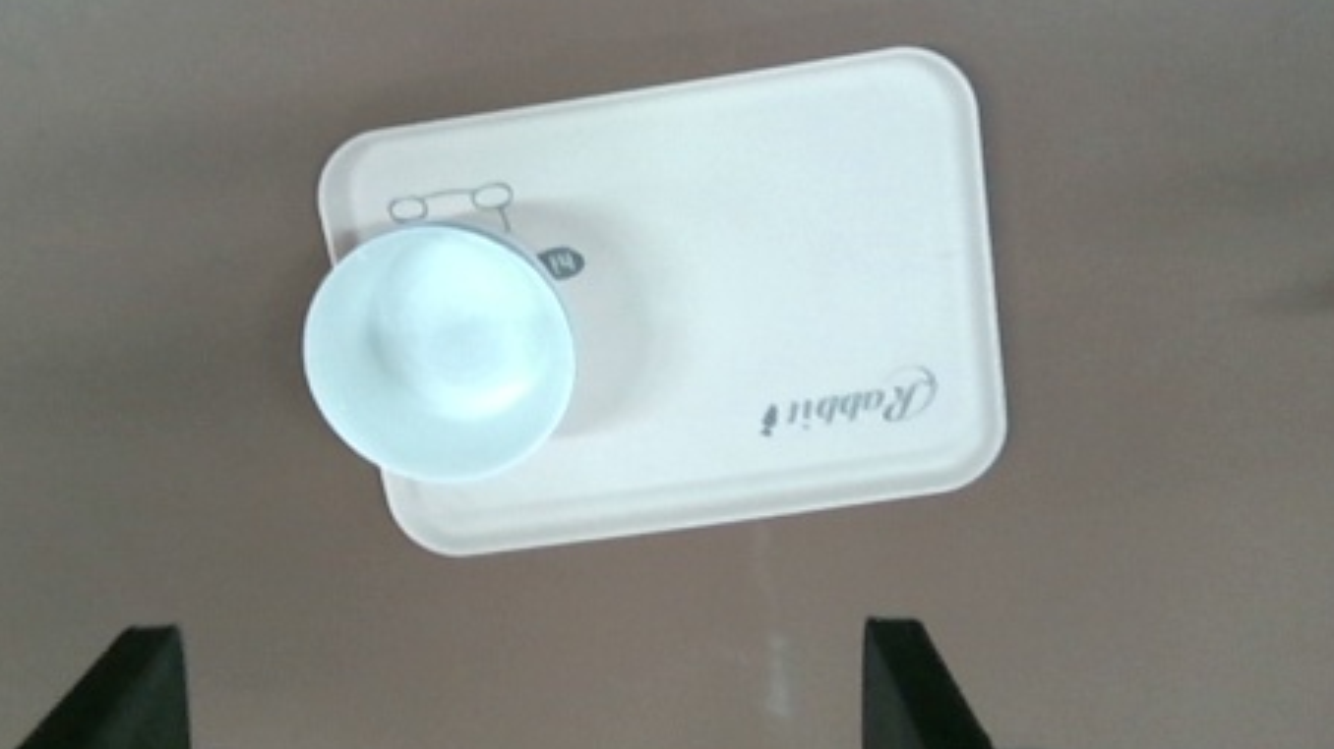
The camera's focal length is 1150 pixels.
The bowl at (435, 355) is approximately 120 mm in width.
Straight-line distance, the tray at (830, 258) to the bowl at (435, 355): 194 mm.
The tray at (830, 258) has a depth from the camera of 543 mm.
